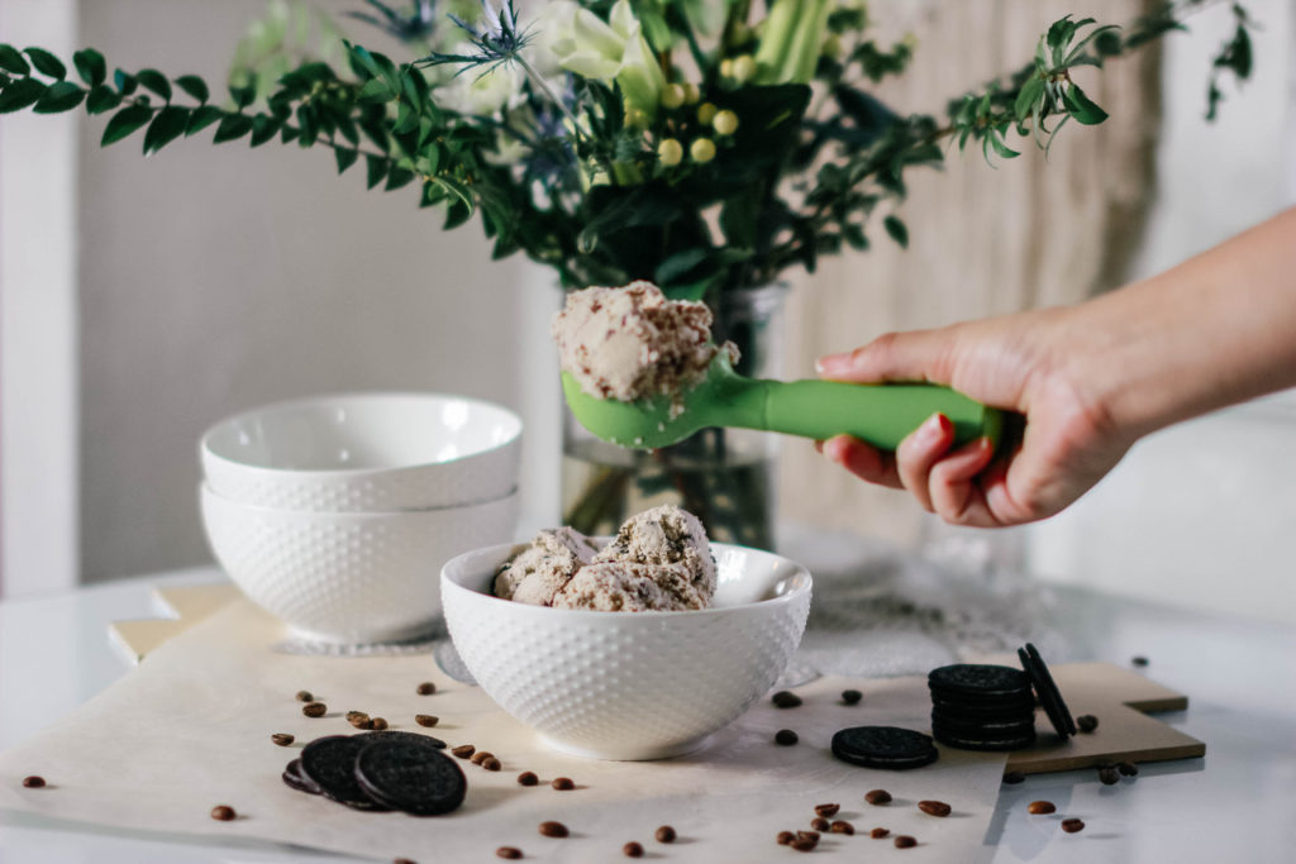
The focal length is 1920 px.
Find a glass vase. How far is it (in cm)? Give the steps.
Position in the image: (697, 459)
Edge pixels: (606, 534), (786, 287)
Apparent size = sqrt((786 - 606)^2 + (534 - 287)^2) = 306 px
Real size ≈ 14.9 cm
Distance = focal length * real size / apparent size = 1920 * 14.9 / 306 = 93.5 cm
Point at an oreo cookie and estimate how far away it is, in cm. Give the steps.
Position in the image: (410, 777)
Edge pixels: (356, 760), (466, 793)
Apparent size = sqrt((466 - 356)^2 + (793 - 760)^2) = 115 px
Real size ≈ 4.2 cm
Distance = focal length * real size / apparent size = 1920 * 4.2 / 115 = 70.1 cm
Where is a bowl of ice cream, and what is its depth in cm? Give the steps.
Position in the image: (625, 638)
Edge pixels: (451, 633), (799, 643)
Apparent size = sqrt((799 - 451)^2 + (643 - 633)^2) = 348 px
Real size ≈ 13.1 cm
Distance = focal length * real size / apparent size = 1920 * 13.1 / 348 = 72.3 cm
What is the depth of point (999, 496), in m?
0.774
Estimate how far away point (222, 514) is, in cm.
86.5
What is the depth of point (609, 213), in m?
0.862
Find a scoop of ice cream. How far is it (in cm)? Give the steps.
Position in the image: (634, 340)
Edge pixels: (553, 334), (737, 349)
Apparent size = sqrt((737 - 553)^2 + (349 - 334)^2) = 185 px
Real size ≈ 7.0 cm
Distance = focal length * real size / apparent size = 1920 * 7.0 / 185 = 72.6 cm
